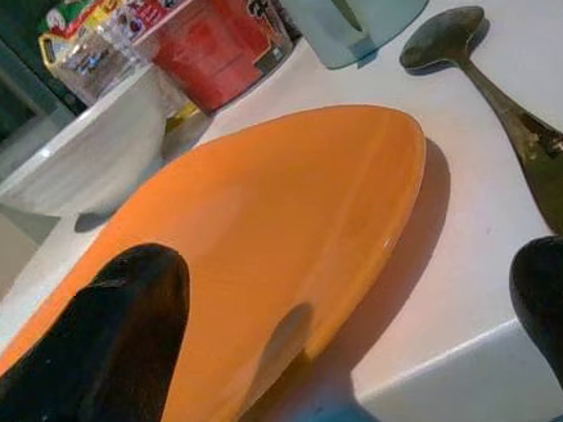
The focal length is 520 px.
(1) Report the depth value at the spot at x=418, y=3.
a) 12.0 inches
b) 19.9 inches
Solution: a)
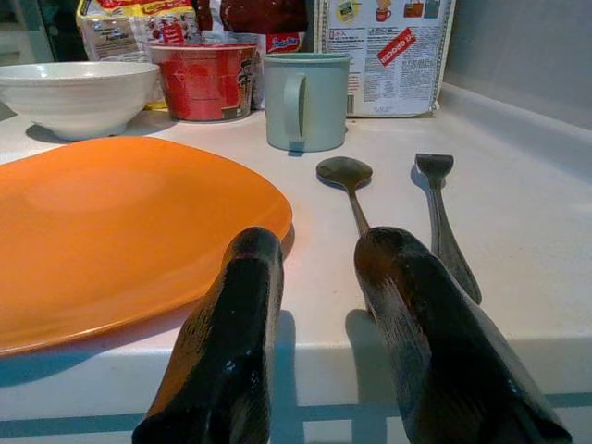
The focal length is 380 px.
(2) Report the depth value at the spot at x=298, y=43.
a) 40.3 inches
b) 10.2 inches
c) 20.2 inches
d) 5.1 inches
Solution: c)
